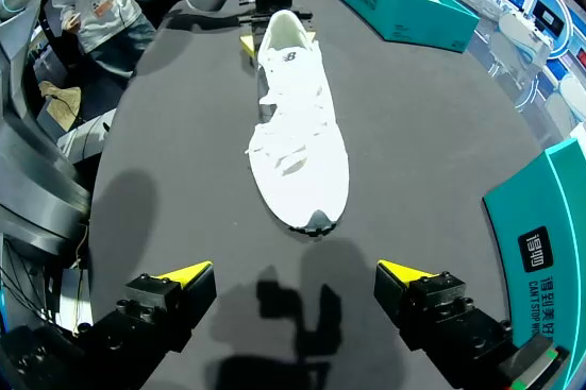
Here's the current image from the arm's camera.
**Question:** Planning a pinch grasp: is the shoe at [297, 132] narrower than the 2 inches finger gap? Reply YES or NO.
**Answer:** NO

